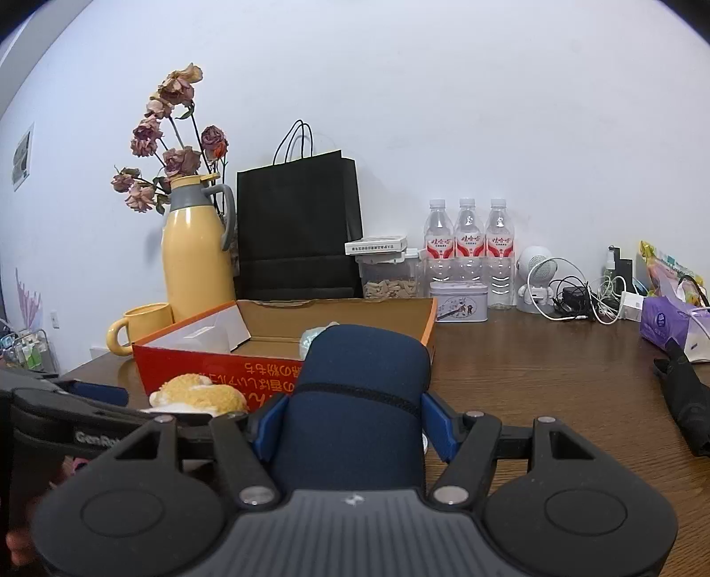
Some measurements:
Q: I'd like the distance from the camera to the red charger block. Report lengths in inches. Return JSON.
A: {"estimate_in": null}
Q: What's the distance from my viewpoint to the spot at pixel (401,205), in inches? Return JSON.
A: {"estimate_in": 26.5}
Q: Where in the image do you see the navy roll, and how far from the camera (in inches)? Return JSON.
A: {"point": [359, 391], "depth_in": 4.9}
